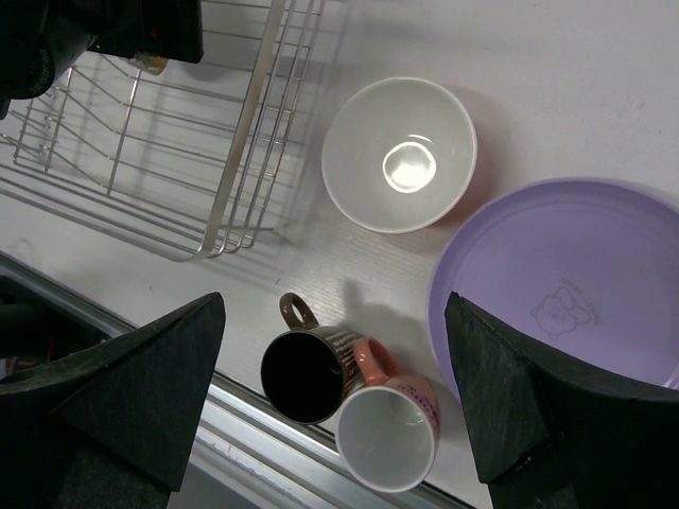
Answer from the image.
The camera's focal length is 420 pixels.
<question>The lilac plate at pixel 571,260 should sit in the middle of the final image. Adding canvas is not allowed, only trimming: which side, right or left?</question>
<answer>left</answer>
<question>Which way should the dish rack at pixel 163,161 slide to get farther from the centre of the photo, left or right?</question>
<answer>left</answer>
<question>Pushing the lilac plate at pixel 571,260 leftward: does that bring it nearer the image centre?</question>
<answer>yes</answer>
